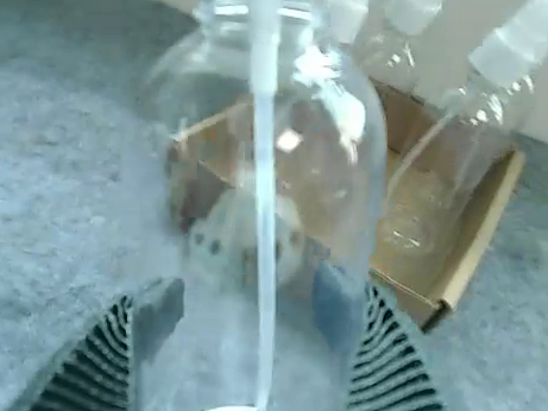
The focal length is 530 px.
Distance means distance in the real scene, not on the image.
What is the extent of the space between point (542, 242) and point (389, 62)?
6.38 inches

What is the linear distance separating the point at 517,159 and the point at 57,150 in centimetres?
27.3

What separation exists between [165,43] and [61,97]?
4.74 inches

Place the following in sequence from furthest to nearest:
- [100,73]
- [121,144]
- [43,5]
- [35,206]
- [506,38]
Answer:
[43,5] > [100,73] > [121,144] > [35,206] > [506,38]

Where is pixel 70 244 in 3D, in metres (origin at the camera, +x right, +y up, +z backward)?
(-0.097, -0.018, -0.257)

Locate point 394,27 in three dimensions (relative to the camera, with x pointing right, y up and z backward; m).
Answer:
(0.059, 0.087, -0.259)

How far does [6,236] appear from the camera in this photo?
251 millimetres

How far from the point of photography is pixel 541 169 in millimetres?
414

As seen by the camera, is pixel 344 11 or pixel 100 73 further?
pixel 100 73

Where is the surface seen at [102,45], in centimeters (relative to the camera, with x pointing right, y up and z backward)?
(-13.2, 12.3, -40.7)

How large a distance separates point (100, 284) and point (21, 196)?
6.9cm

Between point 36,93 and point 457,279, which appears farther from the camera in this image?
point 36,93

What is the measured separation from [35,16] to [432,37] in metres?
0.313

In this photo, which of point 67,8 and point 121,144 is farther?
point 67,8

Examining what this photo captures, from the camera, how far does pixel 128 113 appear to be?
0.348 m

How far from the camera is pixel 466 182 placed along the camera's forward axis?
28.3cm

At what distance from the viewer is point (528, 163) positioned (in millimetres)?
417

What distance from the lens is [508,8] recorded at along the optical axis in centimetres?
38.3

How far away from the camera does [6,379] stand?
202mm

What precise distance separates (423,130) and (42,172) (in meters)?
0.203

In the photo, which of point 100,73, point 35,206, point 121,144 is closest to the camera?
point 35,206

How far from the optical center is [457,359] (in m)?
0.258

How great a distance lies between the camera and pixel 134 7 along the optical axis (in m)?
0.470
